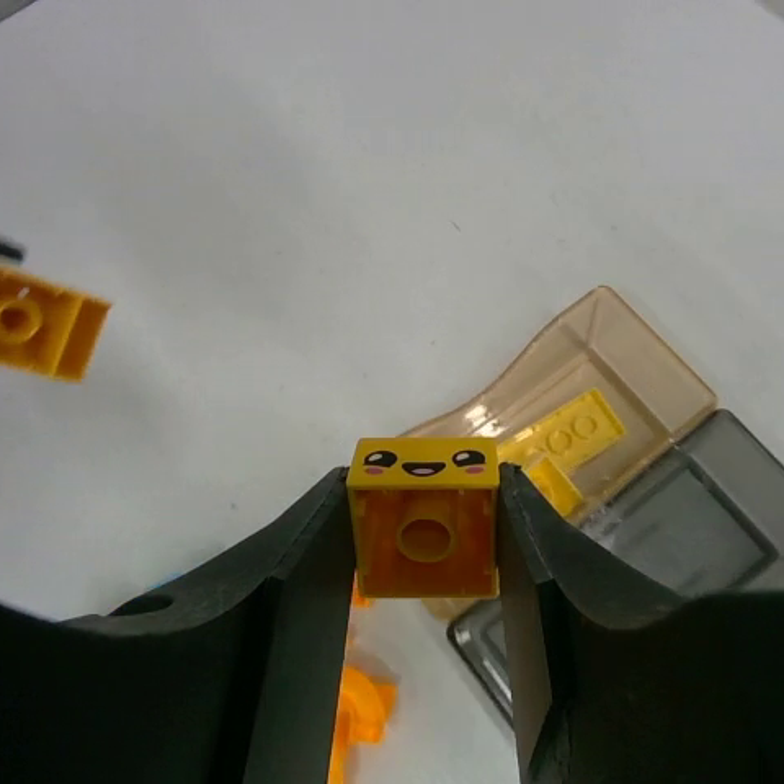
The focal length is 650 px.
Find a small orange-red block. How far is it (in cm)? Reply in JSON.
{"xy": [423, 494], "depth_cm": 13.4}
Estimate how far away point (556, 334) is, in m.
0.380
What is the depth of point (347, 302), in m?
0.401
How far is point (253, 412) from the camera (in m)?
0.382
